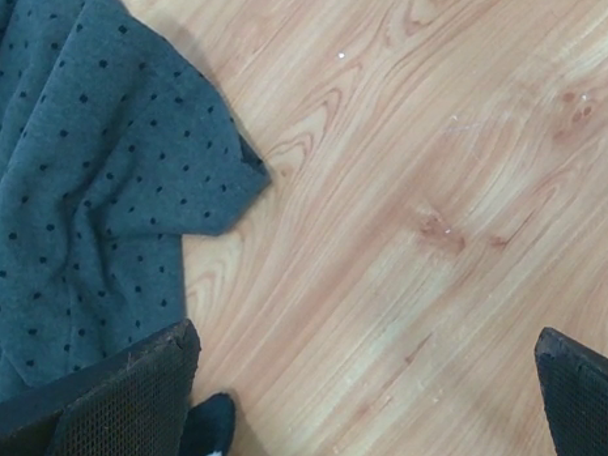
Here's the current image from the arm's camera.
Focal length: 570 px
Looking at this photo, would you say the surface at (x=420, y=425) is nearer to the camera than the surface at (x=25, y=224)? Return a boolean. True
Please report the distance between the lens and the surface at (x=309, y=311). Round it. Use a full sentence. Along the camera's viewing axis, the surface at (x=309, y=311) is 13 inches out.
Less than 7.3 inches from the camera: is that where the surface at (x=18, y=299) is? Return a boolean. False
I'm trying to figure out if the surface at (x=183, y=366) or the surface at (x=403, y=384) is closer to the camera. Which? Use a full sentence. Of the surface at (x=183, y=366) and the surface at (x=403, y=384), the shallower in depth is the surface at (x=183, y=366).
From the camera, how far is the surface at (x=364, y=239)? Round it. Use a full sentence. The surface at (x=364, y=239) has a depth from the camera of 12 inches.
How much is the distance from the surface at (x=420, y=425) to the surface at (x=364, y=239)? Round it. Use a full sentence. The surface at (x=364, y=239) lies at a distance from the surface at (x=420, y=425) of about 4 inches.
